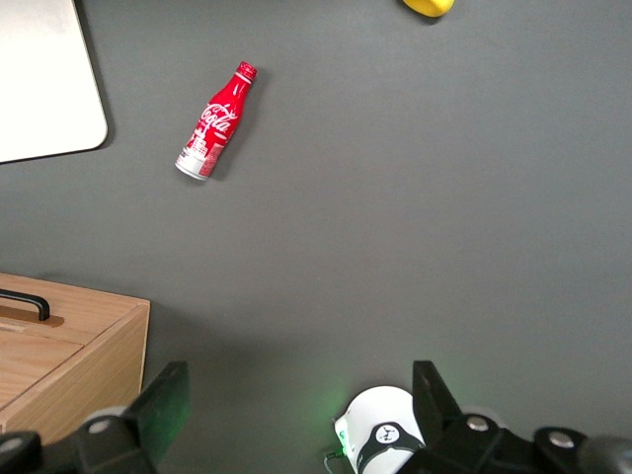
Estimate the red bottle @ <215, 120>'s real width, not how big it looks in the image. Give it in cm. 5.2 cm
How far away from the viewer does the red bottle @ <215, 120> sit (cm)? 55.7 cm
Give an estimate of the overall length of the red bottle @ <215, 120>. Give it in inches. 7.5 in
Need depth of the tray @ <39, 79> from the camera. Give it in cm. 59.2 cm
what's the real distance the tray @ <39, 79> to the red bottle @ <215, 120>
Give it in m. 0.299 m
